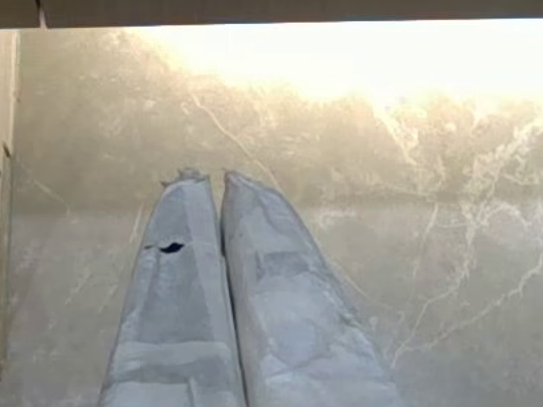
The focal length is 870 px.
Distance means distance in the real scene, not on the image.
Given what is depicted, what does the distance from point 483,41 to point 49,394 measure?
545 millimetres

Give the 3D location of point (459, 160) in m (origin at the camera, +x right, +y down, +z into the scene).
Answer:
(0.170, -0.038, 0.841)

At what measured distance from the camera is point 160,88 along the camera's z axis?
834 millimetres

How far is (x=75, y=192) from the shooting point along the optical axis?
782mm

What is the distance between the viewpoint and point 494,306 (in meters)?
0.785

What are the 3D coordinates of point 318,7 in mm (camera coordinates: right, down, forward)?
(29, -140, 634)

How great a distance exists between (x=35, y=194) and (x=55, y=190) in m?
0.019

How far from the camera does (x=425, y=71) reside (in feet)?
2.868

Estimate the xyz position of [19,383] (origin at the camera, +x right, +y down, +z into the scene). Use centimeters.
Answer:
(-22.0, 15.7, 70.0)

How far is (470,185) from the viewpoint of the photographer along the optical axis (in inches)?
32.70

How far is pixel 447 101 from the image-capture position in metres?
0.863

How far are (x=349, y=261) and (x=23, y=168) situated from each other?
31.7 centimetres

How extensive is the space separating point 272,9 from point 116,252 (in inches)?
10.53

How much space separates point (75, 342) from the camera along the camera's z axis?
28.46 inches

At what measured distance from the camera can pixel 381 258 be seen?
79.2 cm

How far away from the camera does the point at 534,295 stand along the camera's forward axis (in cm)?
79.3
